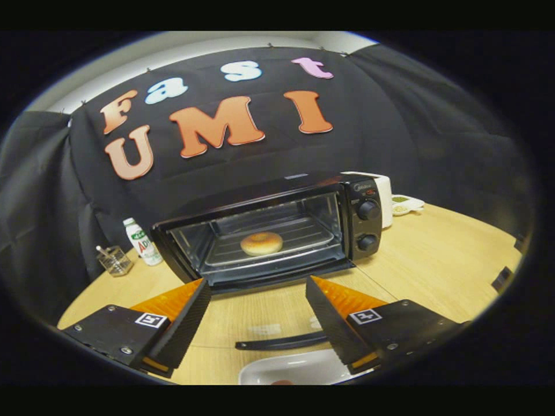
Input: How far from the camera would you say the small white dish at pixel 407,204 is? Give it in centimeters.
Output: About 51 cm
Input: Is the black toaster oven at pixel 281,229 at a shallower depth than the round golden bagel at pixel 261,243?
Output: No
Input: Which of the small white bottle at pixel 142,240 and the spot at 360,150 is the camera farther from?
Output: The spot at 360,150
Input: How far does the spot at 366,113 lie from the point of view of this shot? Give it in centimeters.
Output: About 77 cm
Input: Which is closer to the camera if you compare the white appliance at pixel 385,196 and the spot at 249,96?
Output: The white appliance at pixel 385,196
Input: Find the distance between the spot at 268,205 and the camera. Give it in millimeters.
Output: About 252 mm
